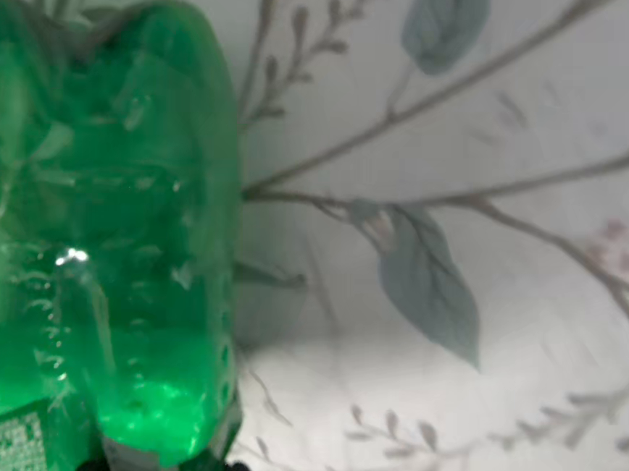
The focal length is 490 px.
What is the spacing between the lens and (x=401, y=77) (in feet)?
0.353

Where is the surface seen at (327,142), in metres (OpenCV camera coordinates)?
(0.002, -0.019, 0.109)

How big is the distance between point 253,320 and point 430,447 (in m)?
0.045

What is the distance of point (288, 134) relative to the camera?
0.109 metres

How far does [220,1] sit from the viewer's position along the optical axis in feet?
0.341

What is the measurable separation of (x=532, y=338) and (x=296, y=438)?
53 mm

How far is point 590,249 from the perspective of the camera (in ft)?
0.373

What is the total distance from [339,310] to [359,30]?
0.056m

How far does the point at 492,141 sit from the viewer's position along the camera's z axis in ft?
0.361

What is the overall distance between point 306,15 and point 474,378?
0.261 feet

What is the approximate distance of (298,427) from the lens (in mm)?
120

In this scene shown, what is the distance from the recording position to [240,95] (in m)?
0.107

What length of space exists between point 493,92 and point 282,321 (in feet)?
0.200

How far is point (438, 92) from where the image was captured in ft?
0.355

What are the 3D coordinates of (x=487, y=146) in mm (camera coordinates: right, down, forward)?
(32, -17, 110)

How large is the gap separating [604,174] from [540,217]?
12 mm

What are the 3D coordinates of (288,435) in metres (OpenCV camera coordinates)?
(-0.007, 0.044, 0.121)

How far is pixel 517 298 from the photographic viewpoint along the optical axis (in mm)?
115
